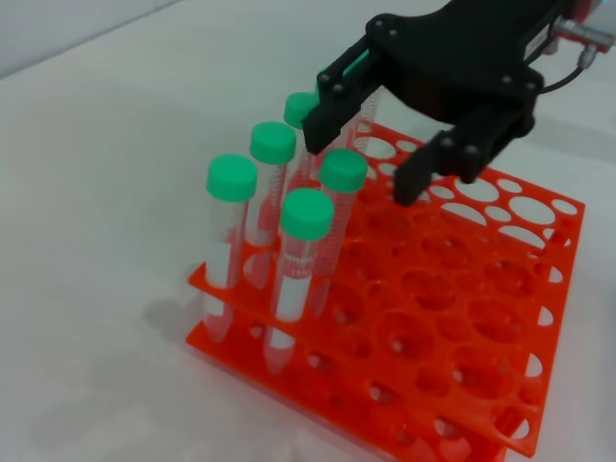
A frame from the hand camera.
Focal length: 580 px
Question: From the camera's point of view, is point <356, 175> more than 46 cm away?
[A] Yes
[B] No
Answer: B

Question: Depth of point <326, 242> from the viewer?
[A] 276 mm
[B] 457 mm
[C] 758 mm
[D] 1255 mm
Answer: A

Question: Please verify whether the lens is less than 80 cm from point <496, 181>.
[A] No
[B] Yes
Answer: B

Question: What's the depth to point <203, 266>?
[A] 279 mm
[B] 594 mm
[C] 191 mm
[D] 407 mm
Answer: A

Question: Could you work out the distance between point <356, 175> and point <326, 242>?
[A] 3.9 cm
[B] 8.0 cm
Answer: A

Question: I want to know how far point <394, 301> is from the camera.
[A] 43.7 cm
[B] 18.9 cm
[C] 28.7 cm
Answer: C

